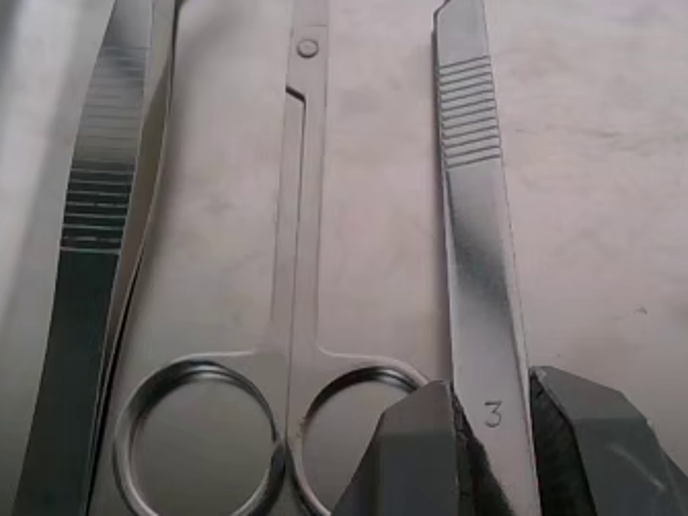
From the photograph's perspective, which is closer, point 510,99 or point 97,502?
point 97,502

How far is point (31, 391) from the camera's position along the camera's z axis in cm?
10.5

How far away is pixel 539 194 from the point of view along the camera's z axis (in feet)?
0.394

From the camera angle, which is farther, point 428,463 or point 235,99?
point 235,99

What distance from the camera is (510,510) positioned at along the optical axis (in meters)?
0.085

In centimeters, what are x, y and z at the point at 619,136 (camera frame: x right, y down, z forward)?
(4.4, -1.9, 12.7)

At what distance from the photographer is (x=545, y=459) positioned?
0.278 ft

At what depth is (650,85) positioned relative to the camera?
0.444 ft

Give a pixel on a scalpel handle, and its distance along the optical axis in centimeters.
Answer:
[477,220], 11.3 centimeters

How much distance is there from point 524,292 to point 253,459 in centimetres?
4.3

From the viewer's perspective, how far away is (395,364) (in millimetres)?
105

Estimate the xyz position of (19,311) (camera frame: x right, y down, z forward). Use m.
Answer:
(-0.043, 0.007, 0.112)

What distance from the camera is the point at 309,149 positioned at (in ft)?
0.416

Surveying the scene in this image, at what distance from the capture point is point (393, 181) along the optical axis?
123mm

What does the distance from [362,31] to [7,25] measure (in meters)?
0.055

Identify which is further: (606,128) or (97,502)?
(606,128)
